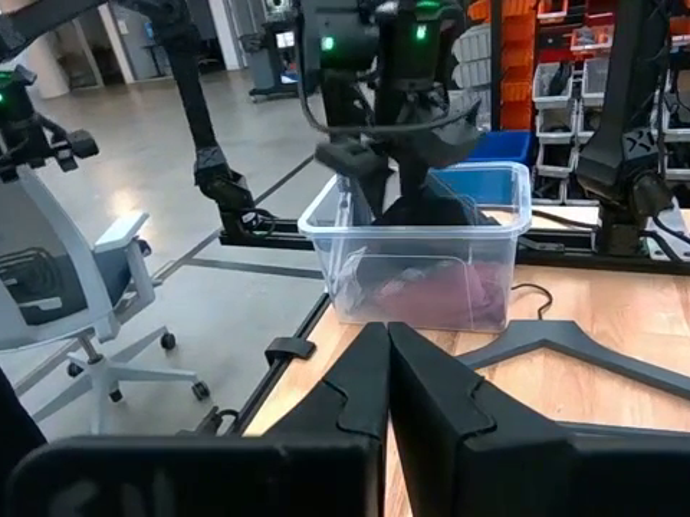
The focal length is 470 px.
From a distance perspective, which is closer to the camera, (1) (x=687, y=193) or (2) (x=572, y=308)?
(2) (x=572, y=308)

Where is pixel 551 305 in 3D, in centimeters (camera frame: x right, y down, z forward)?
(26.1, 5.9, 58.8)

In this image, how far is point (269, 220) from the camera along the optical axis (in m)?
0.891

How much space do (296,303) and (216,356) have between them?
1.670 ft

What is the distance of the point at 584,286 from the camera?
2.011 feet

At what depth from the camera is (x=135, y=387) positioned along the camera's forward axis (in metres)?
2.056

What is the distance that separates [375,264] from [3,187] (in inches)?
48.35

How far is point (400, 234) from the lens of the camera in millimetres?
498

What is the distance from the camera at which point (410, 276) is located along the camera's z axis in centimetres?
54.4

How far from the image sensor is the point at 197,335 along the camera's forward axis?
2.349 meters

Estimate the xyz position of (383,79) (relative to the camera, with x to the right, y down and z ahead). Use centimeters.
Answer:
(3.6, -17.0, 44.0)

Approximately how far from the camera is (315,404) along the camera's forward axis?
6.6 centimetres

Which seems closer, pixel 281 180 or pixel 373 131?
pixel 373 131

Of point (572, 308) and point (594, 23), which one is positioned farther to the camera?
point (594, 23)

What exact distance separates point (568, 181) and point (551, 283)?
7.197ft

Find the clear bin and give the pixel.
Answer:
(414, 252)

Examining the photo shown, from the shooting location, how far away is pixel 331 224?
628mm

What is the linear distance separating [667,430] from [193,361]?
204.5 centimetres
